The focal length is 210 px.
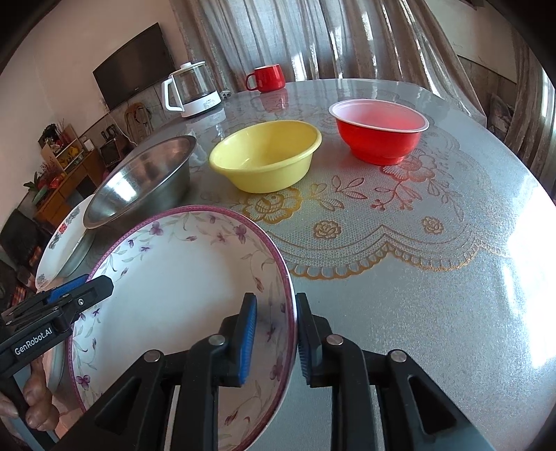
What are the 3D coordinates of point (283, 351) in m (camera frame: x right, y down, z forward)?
(0.005, 0.053, 0.094)

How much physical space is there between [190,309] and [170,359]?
7.1 cm

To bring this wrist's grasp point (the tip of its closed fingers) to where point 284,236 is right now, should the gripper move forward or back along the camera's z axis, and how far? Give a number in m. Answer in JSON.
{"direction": "forward", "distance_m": 0.038}

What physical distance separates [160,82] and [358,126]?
7.213ft

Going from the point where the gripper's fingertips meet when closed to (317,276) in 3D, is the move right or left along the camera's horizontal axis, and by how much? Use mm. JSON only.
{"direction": "right", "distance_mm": 29}

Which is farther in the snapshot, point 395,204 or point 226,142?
point 226,142

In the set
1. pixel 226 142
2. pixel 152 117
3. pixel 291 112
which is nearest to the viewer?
pixel 226 142

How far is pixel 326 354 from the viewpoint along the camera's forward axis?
0.070 meters

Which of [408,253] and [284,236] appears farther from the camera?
[284,236]

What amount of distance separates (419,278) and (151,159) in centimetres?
32.7

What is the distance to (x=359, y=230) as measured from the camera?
0.156 m

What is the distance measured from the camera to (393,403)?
0.046 metres

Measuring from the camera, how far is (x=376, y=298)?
120 mm

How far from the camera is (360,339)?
0.107m

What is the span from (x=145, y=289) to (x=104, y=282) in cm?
4.4

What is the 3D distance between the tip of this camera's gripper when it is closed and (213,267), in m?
0.056

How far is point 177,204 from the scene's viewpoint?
0.222 m

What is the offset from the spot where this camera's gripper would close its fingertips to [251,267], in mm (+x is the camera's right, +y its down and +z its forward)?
(-16, -20, 14)

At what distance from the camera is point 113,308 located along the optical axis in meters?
0.148

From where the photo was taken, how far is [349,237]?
15.4 centimetres

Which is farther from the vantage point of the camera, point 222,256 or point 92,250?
point 92,250

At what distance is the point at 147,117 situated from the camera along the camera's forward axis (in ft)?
5.316

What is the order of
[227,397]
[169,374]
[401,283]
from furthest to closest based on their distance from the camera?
[401,283] > [227,397] > [169,374]

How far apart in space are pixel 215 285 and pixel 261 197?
9.9cm

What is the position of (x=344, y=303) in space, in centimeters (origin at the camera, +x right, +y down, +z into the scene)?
(4.4, 3.8, 12.4)

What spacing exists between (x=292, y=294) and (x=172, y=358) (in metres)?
0.064

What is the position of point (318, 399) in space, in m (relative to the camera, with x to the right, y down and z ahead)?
(0.024, 0.085, 0.091)
